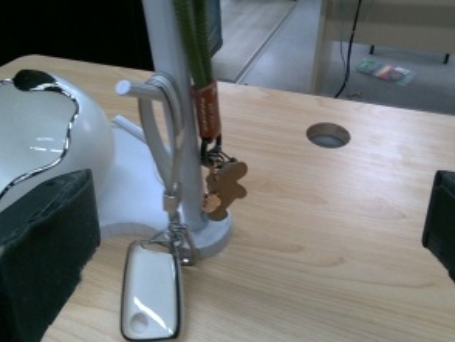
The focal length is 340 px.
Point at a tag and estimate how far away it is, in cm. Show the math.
Pixel: (152, 291)
Opposite edges: (123, 291), (180, 291)
Apparent size = 180 − 123 = 57 px
Physical size ≈ 4.1 cm
Distance = focal length × physical size ÷ apparent size = 340 × 4.1 ÷ 57 = 24.5 cm
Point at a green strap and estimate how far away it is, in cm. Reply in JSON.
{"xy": [195, 30], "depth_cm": 17.5}
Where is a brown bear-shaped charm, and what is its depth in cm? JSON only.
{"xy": [226, 186], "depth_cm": 25.3}
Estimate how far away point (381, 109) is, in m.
0.43
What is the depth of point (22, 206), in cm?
6.9
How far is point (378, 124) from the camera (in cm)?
39.9
